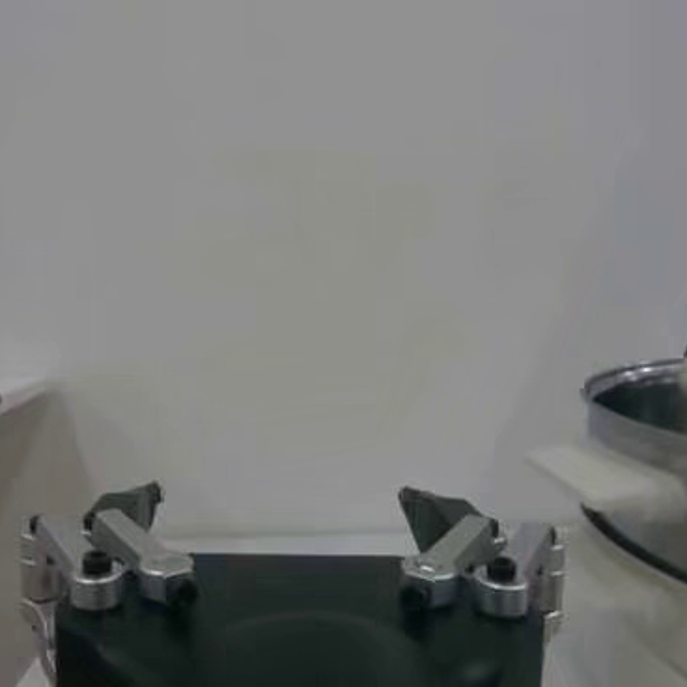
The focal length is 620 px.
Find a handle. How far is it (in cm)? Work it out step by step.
Position in the image: (611, 480)
Edge pixels: (531, 453), (686, 512)
Span in the image = √((686 - 531)² + (512 - 453)²) = 166 px
True span ≈ 8.6 cm
Distance from the camera = focal length · true span / span in the image = 620 · 8.6 / 166 = 32.1 cm
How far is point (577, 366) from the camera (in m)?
0.652
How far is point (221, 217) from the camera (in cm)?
67.2
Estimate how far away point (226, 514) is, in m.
0.720
